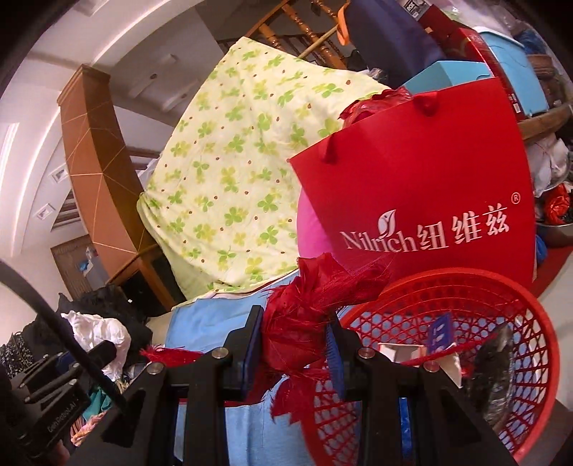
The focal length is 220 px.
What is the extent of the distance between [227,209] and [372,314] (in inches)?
41.14

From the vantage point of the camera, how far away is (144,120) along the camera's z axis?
2.256 m

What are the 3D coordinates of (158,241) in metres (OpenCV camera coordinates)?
(-0.820, -0.070, 1.188)

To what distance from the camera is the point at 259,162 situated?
3.497ft

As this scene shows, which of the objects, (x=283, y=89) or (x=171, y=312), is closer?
(x=283, y=89)

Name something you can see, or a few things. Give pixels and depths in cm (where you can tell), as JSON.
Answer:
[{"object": "frayed red cloth scrap", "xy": [307, 315], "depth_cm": 9.9}, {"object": "red mesh basket", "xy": [465, 283]}]

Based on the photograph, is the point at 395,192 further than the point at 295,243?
No

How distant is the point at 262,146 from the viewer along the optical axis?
41.01 inches

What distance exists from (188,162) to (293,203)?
0.678 m

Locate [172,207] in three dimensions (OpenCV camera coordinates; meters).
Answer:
(-0.701, -0.269, 1.156)

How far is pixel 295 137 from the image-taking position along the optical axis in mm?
730

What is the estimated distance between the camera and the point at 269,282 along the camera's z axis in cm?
95.3

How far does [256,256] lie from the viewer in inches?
41.53

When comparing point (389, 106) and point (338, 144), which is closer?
point (338, 144)

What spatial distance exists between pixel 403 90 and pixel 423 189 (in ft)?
1.024

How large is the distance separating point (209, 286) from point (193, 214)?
428 millimetres

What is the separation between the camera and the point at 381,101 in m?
0.356

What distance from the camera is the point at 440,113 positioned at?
143 millimetres
